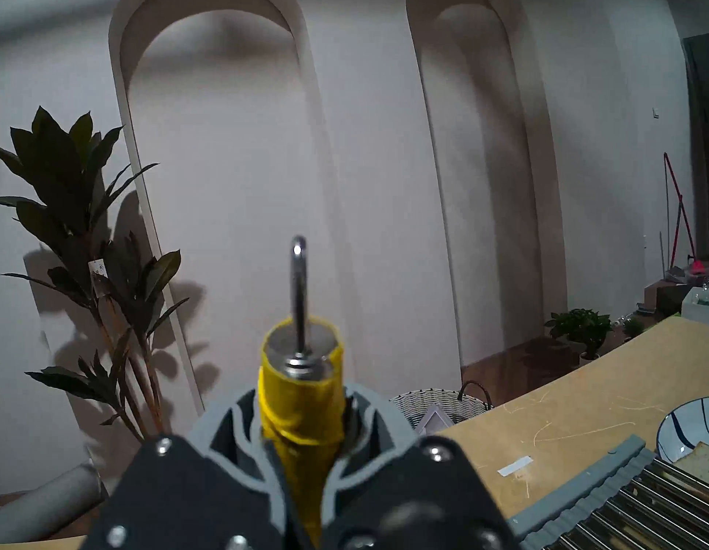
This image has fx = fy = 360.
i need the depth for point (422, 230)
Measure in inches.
Roughly 66.9 inches.
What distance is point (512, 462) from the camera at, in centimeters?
39.4 centimeters, roughly.
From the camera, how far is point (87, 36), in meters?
The depth is 1.080 meters.
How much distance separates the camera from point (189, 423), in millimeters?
1418 millimeters.
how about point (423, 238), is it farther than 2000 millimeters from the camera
no
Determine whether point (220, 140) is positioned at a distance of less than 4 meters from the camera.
yes
